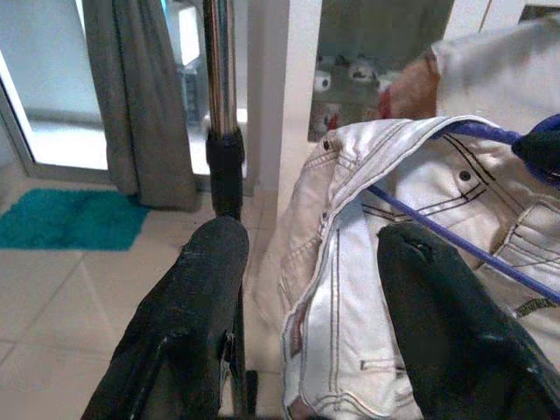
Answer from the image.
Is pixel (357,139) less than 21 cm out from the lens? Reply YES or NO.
NO
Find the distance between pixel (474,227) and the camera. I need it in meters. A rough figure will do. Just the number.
0.26
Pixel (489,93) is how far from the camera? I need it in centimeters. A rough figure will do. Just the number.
33
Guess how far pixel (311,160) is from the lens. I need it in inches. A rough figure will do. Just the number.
13
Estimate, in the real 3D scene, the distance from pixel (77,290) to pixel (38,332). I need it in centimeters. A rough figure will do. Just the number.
14
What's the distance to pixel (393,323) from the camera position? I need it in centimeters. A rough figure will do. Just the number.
9
